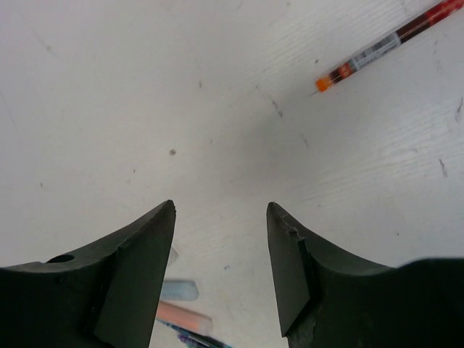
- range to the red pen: 17.4 centimetres.
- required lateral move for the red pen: Right.
